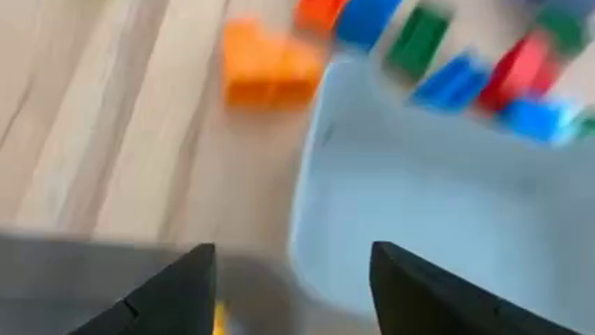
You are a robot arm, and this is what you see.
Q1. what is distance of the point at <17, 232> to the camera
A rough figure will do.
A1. 24cm

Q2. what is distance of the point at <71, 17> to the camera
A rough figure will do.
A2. 32cm

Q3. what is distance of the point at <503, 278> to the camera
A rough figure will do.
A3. 30cm

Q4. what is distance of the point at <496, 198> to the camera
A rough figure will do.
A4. 33cm

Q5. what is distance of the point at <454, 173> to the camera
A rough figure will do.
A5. 33cm

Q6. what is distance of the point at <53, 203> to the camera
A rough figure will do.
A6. 25cm

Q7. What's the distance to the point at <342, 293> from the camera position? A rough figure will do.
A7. 27cm

